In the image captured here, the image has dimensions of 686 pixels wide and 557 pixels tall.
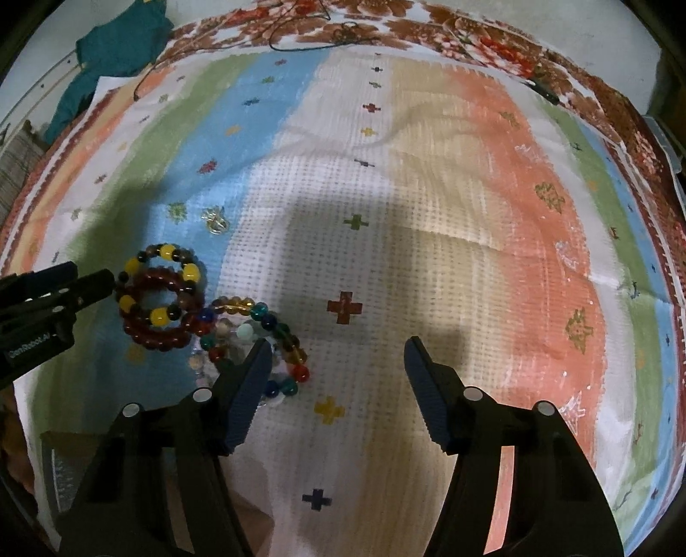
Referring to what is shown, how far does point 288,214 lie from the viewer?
0.176m

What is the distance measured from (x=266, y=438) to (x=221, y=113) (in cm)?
32.4

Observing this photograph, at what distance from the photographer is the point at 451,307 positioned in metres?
0.152

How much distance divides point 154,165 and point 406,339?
294 mm

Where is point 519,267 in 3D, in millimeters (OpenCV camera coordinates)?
(131, -10, 163)

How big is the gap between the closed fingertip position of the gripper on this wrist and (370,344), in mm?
21

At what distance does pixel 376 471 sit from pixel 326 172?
20.2 cm

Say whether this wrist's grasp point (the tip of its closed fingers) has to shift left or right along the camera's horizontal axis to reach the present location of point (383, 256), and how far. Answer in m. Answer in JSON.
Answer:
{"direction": "right", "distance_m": 0.025}

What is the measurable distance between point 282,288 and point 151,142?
276 millimetres

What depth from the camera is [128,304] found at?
0.142 m

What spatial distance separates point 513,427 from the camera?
61 millimetres

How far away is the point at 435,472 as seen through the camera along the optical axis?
11.4cm

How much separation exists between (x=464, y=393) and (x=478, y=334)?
0.276 ft

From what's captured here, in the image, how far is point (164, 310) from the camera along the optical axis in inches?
5.36

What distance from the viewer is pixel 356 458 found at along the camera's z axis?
0.119 meters

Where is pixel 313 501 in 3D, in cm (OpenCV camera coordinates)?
(-1.6, 12.4, 10.8)

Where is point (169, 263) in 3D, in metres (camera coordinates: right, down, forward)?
(-0.129, -0.013, 0.166)

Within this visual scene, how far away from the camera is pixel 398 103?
246mm

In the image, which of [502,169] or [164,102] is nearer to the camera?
[502,169]

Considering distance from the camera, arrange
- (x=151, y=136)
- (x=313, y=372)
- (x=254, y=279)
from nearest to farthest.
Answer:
(x=313, y=372) → (x=254, y=279) → (x=151, y=136)

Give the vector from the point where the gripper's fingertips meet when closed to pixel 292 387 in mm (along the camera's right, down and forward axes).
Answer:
(-28, 20, 2)

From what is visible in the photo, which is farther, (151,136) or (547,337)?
(151,136)

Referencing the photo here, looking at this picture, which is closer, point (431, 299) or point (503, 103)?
point (431, 299)

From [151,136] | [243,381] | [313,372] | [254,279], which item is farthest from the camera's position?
[151,136]

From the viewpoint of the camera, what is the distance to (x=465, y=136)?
0.221 meters

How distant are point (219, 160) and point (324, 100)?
0.440 ft

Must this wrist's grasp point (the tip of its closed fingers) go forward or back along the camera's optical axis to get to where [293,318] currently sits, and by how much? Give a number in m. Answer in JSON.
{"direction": "forward", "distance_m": 0.021}
